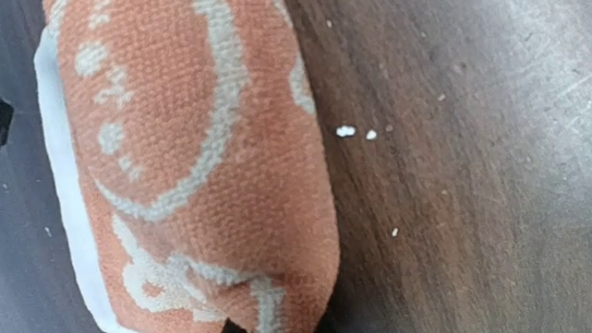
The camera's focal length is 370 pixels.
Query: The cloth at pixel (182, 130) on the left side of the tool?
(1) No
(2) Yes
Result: (2) Yes
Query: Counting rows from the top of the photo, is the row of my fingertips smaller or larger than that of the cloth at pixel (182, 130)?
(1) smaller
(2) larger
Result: (2) larger
